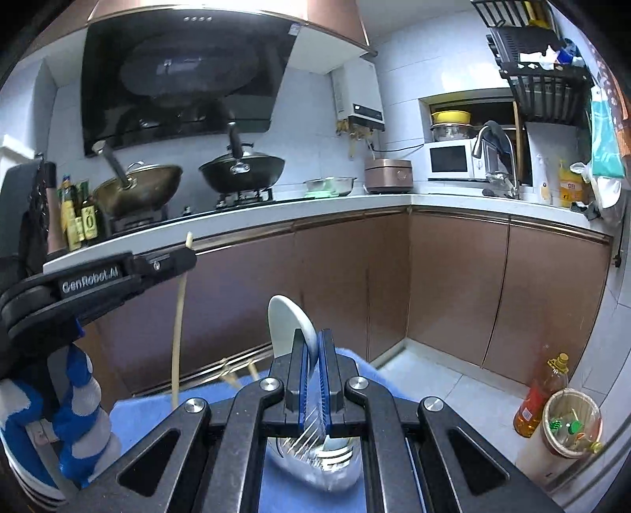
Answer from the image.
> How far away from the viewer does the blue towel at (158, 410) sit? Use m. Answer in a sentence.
From the lens, the blue towel at (158, 410) is about 0.370 m away.
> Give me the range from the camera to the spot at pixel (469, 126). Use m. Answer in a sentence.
Seen from the camera, the spot at pixel (469, 126) lies at a depth of 1.052 m.
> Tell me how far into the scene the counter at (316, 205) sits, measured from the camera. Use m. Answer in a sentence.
From where the picture was taken, the counter at (316, 205) is about 0.673 m away.
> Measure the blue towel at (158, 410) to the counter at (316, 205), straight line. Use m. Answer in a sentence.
The straight-line distance between the blue towel at (158, 410) and the counter at (316, 205) is 0.657 m.
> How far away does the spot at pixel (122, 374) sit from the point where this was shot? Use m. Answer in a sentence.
The spot at pixel (122, 374) lies at roughly 0.432 m from the camera.
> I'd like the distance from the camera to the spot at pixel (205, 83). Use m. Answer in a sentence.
The range from the camera to the spot at pixel (205, 83) is 0.654 m.
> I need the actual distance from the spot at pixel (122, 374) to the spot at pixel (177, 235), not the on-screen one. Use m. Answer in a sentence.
The segment joining the spot at pixel (122, 374) and the spot at pixel (177, 235) has a length of 0.384 m.
